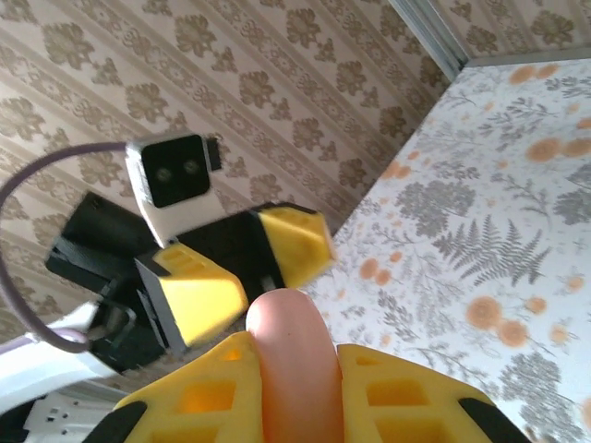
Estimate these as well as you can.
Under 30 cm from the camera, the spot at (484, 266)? no
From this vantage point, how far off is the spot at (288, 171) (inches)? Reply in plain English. From the viewpoint of this photo, the spot at (288, 171) is 29.5 in away.
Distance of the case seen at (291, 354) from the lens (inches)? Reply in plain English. From the viewpoint of this photo, the case seen at (291, 354) is 3.0 in away.
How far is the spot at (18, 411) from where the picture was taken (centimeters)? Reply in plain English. From the lens, the spot at (18, 411) is about 38.7 cm away.
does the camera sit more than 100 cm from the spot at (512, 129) no
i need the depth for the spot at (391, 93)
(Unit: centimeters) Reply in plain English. The z-distance from the camera to the spot at (391, 93) is 76.8 cm.
